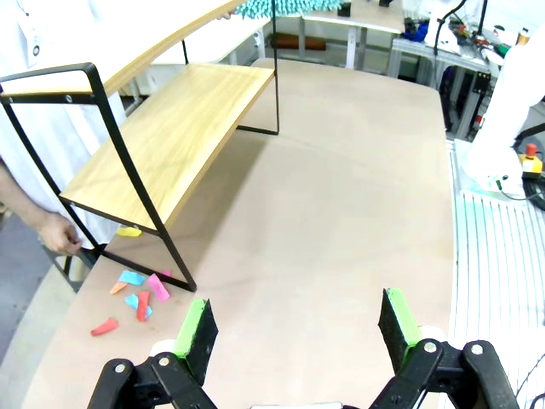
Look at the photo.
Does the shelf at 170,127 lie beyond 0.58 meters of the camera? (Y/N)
N
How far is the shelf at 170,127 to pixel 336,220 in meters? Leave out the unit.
0.315
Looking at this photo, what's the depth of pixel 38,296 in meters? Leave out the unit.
1.306
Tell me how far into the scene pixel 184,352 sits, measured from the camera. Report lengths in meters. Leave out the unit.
0.103
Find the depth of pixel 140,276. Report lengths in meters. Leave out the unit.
0.472
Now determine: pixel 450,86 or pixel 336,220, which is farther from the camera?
pixel 450,86
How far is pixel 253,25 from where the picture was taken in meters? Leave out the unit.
1.228
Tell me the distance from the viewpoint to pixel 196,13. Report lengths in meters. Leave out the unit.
0.292
